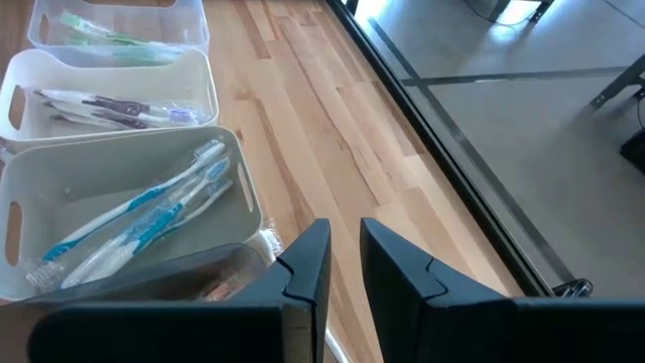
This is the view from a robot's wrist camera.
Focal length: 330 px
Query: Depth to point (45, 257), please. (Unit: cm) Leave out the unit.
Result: 27.5
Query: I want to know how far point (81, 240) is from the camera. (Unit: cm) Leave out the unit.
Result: 28.7
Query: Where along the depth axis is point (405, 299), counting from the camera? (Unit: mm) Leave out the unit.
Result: 71
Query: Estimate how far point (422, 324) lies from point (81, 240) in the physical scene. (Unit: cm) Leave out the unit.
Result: 32.3
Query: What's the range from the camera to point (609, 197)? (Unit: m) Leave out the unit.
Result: 1.882
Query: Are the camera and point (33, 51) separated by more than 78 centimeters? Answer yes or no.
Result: no
